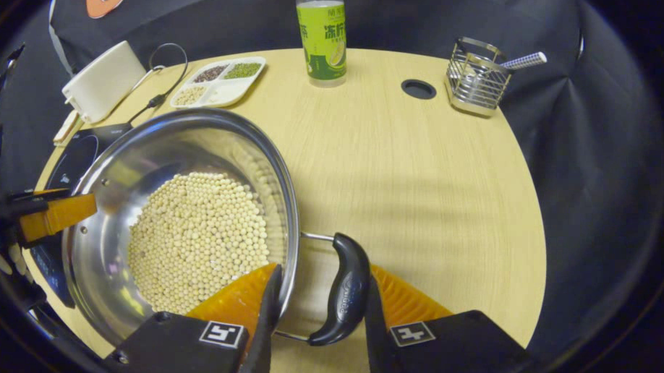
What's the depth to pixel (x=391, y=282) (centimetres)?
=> 11.7 centimeters
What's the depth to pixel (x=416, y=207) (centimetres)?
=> 22.1 centimeters
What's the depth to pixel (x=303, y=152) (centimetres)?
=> 26.7 centimeters
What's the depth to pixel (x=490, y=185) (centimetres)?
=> 22.7 centimeters
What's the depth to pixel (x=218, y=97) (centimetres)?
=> 32.1 centimeters
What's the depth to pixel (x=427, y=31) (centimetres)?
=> 41.2 centimeters
